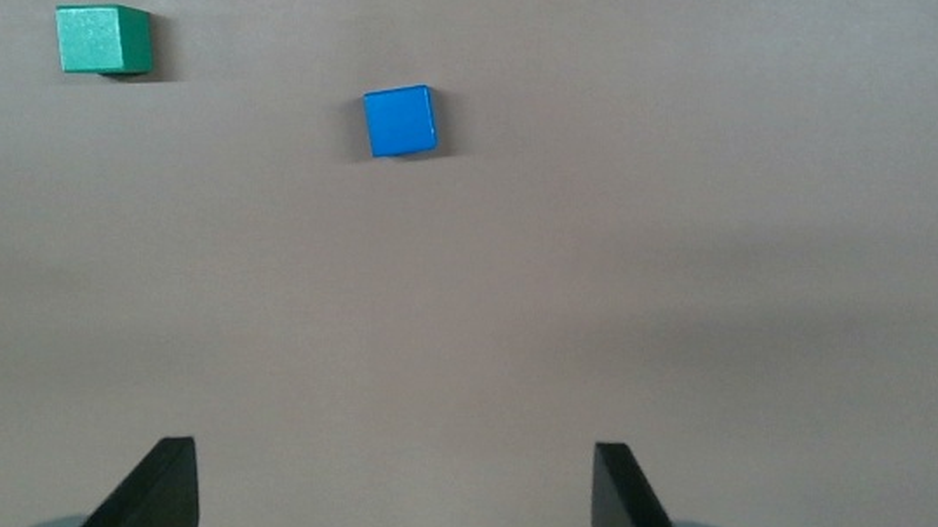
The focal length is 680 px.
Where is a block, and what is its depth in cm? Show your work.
Pixel: (103, 39)
Opposite edges: (104, 6), (104, 73)
Apparent size = 73 - 6 = 67 px
Actual size ≈ 5.1 cm
Depth = focal length · actual size / apparent size = 680 · 5.1 / 67 = 51.8 cm
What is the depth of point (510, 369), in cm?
59.6
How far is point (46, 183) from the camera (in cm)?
57.7
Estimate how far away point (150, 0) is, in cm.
55.1
